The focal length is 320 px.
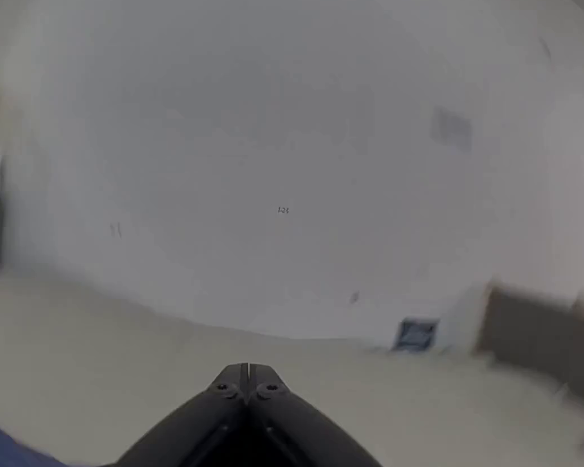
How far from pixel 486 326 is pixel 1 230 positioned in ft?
7.232

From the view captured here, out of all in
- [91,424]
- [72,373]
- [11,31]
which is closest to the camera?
[91,424]

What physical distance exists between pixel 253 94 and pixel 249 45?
0.235 m

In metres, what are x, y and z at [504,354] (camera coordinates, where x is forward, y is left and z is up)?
(0.994, -0.809, -0.449)

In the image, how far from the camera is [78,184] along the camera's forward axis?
3.698 ft

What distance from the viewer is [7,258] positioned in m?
1.087

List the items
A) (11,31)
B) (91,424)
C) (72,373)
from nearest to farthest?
(91,424)
(72,373)
(11,31)

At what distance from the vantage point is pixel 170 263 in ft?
3.850

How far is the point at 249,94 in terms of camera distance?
1193 millimetres

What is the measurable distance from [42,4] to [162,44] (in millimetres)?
885

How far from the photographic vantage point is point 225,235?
1195 millimetres

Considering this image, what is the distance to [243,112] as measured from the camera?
1.192 metres

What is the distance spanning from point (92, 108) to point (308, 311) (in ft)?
4.110

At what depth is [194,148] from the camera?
3.860 ft

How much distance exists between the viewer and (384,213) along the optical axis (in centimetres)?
125.9

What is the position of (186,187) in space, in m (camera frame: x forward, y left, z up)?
(1.177, 0.403, 0.177)

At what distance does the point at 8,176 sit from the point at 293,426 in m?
1.691

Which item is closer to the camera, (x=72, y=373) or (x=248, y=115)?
(x=72, y=373)

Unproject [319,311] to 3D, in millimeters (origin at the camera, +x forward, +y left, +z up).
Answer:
(1235, -113, -305)

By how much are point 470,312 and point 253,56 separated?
1.461 m

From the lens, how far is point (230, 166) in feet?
3.912

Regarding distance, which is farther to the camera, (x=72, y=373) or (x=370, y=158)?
(x=370, y=158)

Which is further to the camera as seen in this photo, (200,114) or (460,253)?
(460,253)
